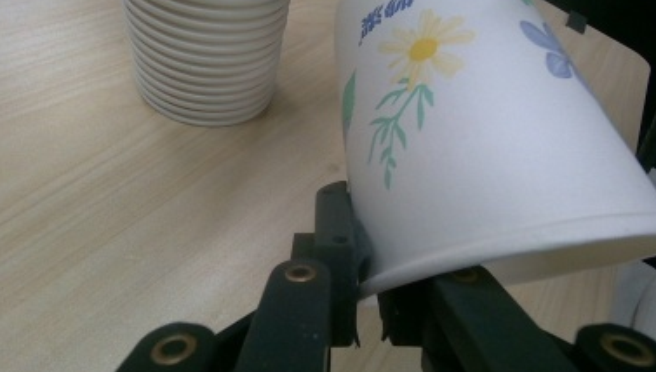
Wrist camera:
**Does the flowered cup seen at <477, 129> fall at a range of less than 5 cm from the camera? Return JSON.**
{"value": false}

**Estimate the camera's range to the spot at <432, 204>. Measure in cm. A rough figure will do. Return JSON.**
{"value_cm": 8}

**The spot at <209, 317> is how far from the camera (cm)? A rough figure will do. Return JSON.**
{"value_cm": 14}

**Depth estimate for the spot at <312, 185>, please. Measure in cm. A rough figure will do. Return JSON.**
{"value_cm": 19}

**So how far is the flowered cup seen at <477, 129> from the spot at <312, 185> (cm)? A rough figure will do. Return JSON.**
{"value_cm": 12}

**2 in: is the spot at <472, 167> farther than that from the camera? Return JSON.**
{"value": true}

